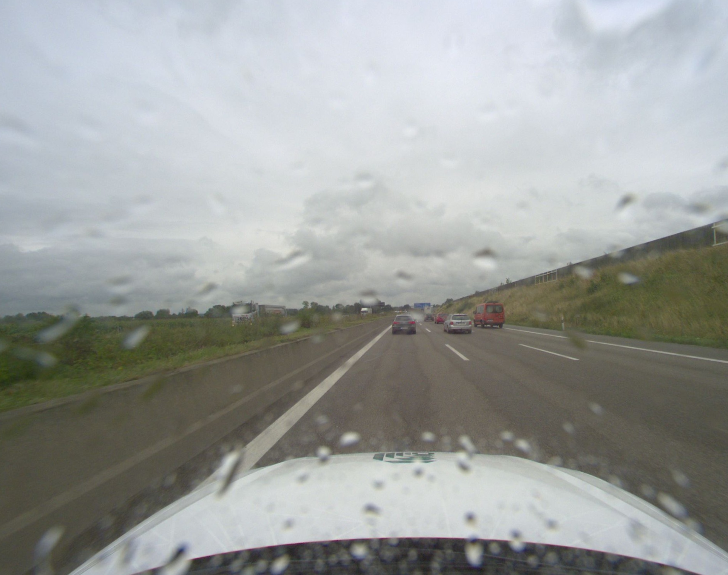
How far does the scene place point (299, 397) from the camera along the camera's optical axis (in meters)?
6.96

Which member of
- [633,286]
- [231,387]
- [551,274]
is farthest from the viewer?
[551,274]

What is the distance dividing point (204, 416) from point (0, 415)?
2.15 meters

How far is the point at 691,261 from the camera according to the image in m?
27.1

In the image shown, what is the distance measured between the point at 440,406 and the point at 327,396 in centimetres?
220

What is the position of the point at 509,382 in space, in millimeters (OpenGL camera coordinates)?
(3145, -2018, -7660)

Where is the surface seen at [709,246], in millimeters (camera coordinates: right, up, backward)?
(28650, 3399, -28645)

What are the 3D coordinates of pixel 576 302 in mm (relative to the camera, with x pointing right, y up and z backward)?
(23692, -1705, -39472)

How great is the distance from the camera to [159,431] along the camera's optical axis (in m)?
3.75

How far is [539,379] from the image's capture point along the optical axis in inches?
316

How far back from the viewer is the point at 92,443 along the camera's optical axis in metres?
3.02

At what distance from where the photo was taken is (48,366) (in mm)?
4836

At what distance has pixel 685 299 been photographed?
23.1 meters

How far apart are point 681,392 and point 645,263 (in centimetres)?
3536

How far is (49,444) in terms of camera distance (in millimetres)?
2695

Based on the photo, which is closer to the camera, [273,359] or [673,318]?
[273,359]

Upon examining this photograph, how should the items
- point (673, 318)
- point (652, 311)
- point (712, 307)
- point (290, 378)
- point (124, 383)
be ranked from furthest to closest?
1. point (652, 311)
2. point (673, 318)
3. point (712, 307)
4. point (290, 378)
5. point (124, 383)

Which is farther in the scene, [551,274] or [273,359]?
[551,274]

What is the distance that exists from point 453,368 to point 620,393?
4150 mm

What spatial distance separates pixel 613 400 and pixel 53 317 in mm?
8589

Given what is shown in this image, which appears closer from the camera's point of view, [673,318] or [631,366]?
[631,366]

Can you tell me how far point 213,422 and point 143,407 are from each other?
3.61 ft

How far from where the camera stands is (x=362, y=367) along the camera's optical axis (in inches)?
415
